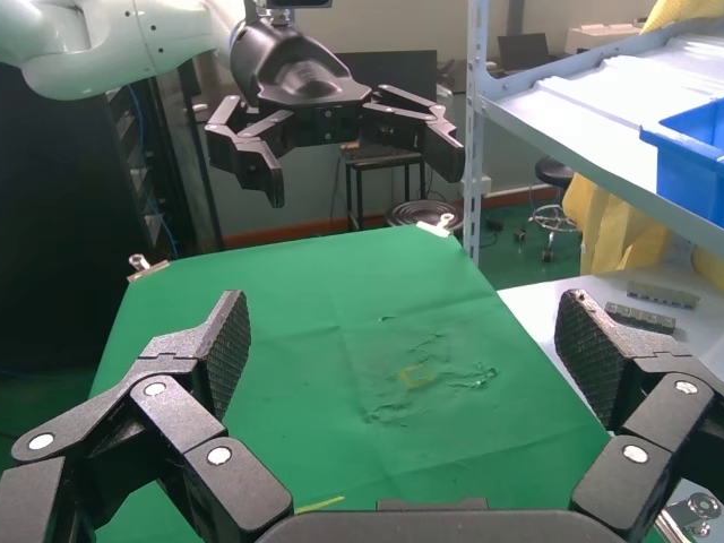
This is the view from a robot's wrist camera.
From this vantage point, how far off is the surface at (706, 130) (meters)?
Somewhere near 0.41m.
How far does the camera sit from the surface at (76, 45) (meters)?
It's 0.53m away.
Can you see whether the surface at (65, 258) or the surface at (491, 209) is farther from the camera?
The surface at (491, 209), it's more distant.
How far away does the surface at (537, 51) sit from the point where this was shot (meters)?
2.64m.
